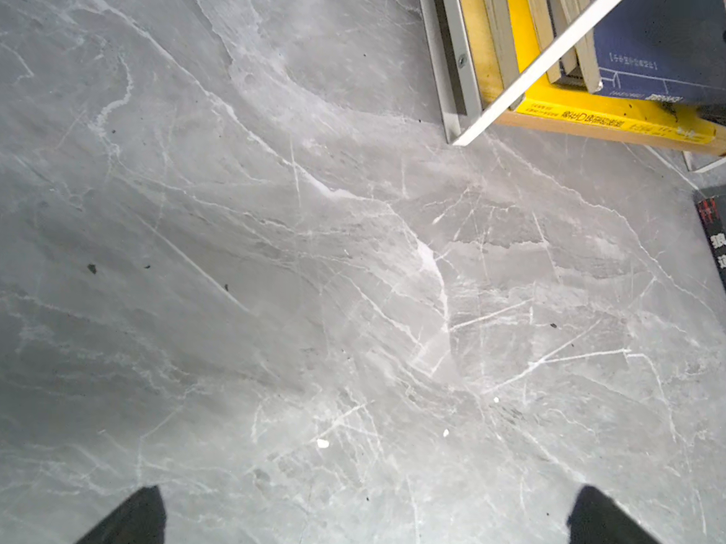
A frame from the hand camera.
| tool tip to the yellow book located at (656, 119) along axis | 252 mm |
| gap fingertips the navy book located at (664, 54) | 322 mm |
| wrist-cam end effector alignment to the yellow book located at (656, 119) | Right by 212 mm and up by 48 mm |
